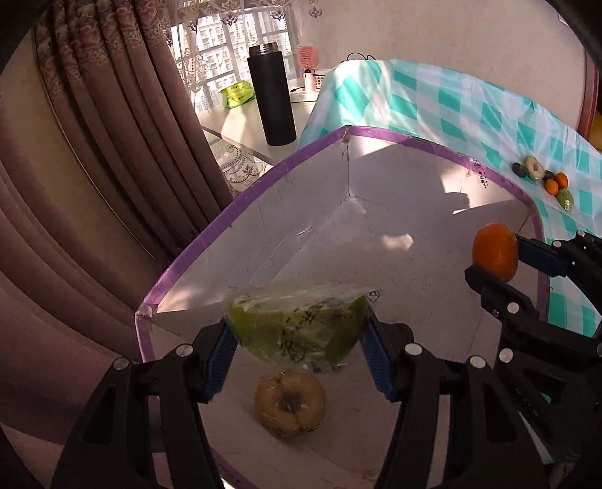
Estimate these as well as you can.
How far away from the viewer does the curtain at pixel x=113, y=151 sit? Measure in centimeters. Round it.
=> 43
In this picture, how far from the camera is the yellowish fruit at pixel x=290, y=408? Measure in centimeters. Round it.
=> 16
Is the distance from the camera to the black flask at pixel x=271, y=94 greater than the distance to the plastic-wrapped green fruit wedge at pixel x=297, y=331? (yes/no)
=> yes
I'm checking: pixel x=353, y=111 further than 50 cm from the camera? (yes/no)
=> no
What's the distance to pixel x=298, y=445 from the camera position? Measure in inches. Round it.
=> 6
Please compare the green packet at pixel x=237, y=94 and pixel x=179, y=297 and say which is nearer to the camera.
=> pixel x=179, y=297
